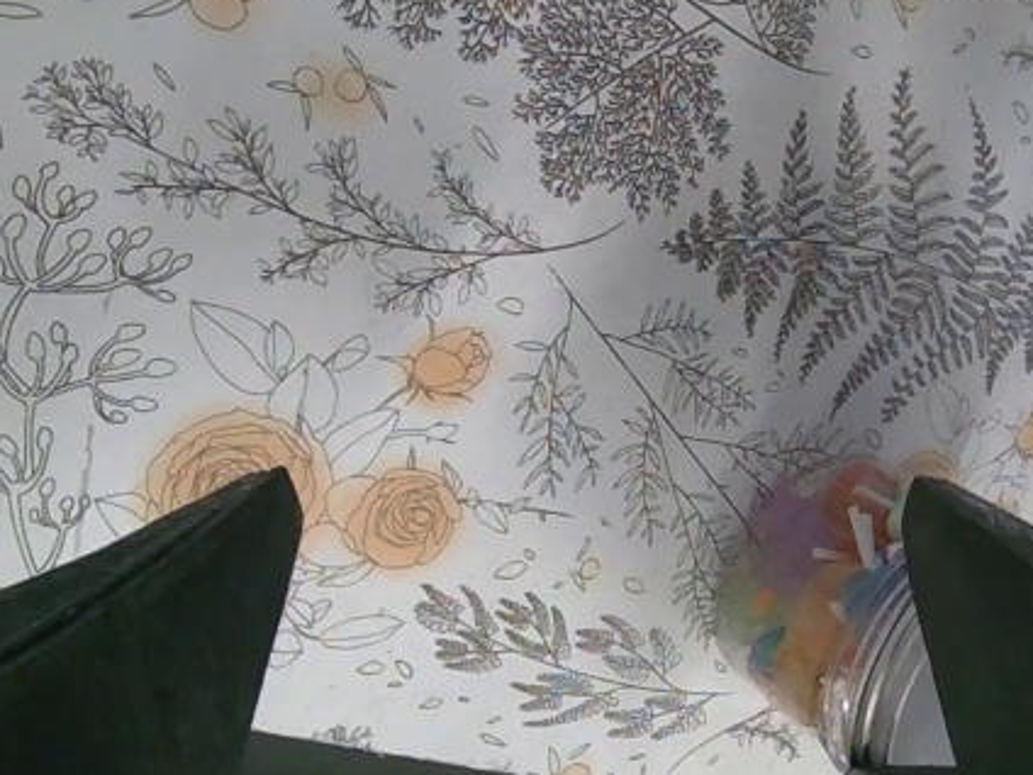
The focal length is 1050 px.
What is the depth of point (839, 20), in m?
0.277
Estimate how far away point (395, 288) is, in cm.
23.8
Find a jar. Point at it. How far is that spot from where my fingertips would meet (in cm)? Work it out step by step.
Where the fingertips would meet: pixel (591, 496), depth ≈ 14.9 cm
Jar: pixel (819, 610), depth ≈ 28.6 cm
Ahead = object depth - fingertip depth = 28.6 - 14.9 = 13.7 cm
Right of the fingertips ≈ 6.0 cm
Down from the fingertips ≈ 4.8 cm
Distance = √(ahead² + right² + down²) = √(13.7² + 6.0² + 4.8²) = 15.7 cm
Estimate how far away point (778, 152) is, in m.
0.279
